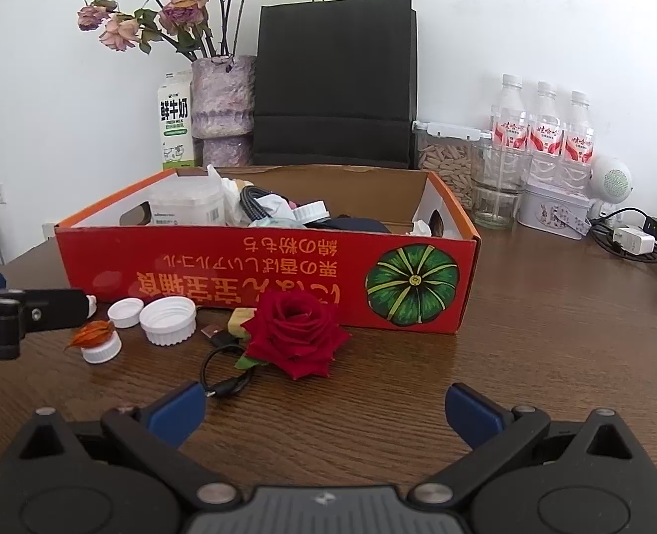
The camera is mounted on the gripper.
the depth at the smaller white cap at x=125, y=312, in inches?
~9.7 inches.
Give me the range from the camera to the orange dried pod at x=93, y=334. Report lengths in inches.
~8.1 inches.
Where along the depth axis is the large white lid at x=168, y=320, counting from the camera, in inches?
~9.1 inches.
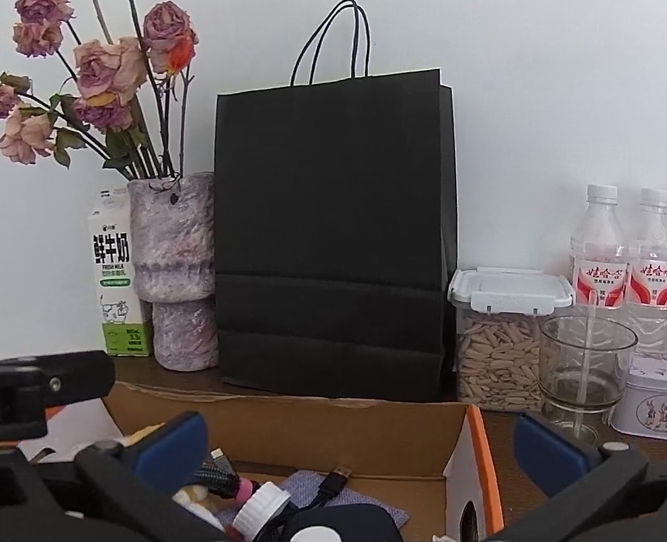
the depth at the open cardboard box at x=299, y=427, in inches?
~13.7 inches.
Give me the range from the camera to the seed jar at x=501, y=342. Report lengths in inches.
~16.6 inches.
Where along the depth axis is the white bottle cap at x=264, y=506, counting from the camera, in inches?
~9.6 inches.
